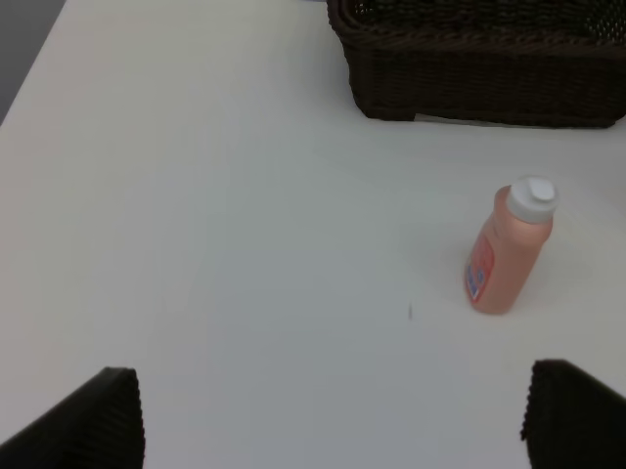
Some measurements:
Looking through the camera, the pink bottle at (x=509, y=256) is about 35.5 centimetres away.
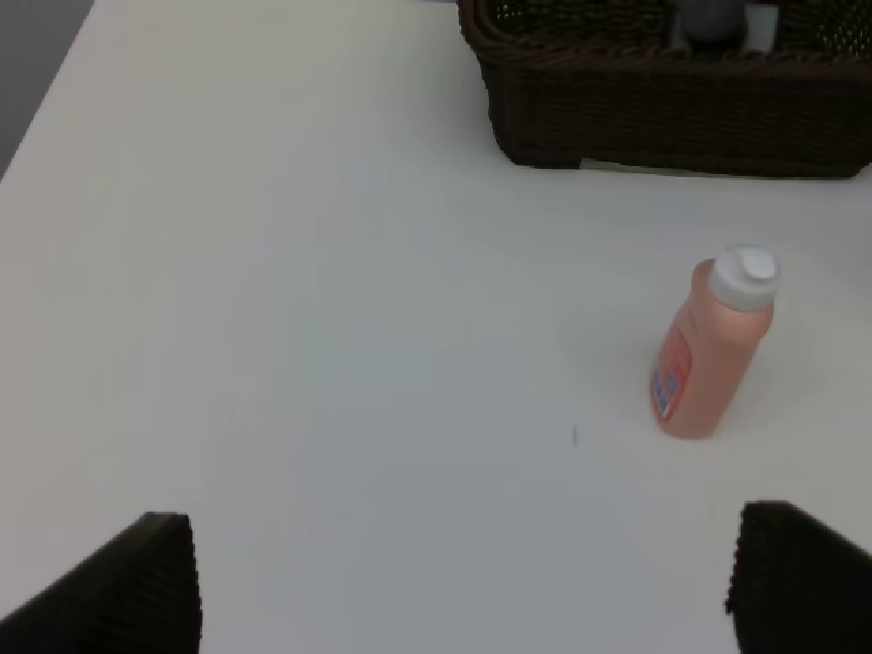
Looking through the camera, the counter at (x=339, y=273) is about 47.7 centimetres away.
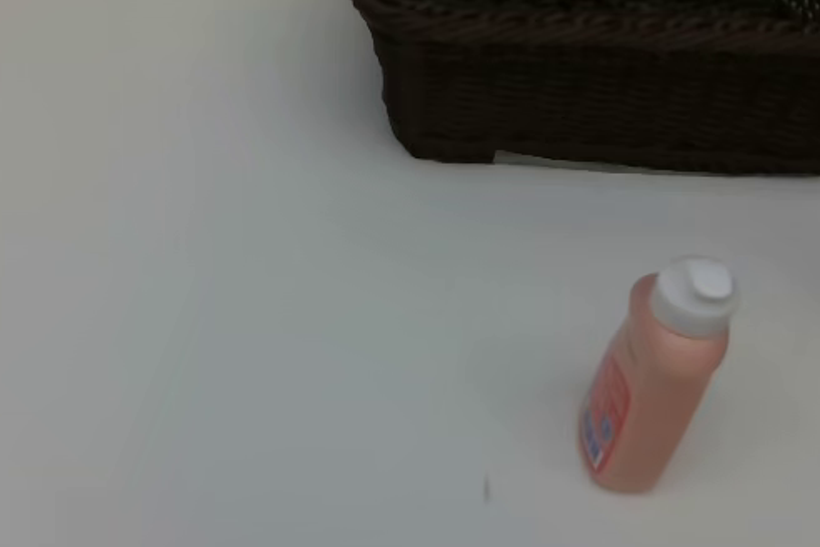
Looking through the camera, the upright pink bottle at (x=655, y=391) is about 35.3 centimetres away.
